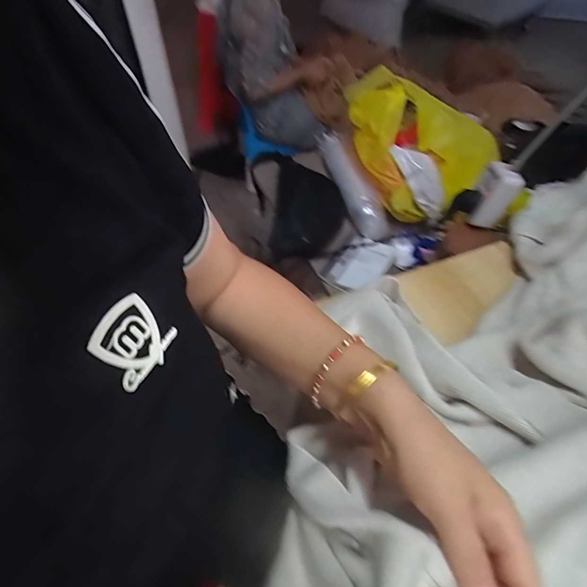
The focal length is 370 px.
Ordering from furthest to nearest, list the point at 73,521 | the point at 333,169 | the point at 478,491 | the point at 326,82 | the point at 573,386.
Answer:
the point at 326,82 > the point at 333,169 > the point at 73,521 > the point at 573,386 > the point at 478,491

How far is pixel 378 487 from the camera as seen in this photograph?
12.17 inches

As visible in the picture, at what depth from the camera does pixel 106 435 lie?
1.559 ft

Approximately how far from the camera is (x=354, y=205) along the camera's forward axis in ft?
2.50

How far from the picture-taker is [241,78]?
115.7cm

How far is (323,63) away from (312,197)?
0.85m

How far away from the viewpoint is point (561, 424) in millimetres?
307

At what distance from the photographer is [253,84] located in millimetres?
1177

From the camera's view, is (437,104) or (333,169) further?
(333,169)

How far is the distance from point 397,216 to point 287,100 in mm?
839

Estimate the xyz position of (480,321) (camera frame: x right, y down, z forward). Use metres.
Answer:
(0.217, 0.032, 0.432)

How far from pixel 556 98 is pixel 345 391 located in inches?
73.82

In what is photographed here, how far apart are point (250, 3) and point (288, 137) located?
0.42m

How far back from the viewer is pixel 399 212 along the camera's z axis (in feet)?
2.42

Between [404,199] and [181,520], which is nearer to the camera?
[181,520]

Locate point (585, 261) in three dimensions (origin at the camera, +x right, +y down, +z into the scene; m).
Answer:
(0.341, -0.037, 0.434)

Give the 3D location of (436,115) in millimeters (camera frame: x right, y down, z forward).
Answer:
(276, -344, 718)

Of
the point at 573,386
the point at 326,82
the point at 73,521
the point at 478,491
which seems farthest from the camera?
the point at 326,82

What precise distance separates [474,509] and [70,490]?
1.468 feet

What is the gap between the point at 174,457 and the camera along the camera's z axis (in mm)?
488

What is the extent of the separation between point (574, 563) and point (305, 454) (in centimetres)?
19.8

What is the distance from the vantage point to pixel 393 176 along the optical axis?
697 mm
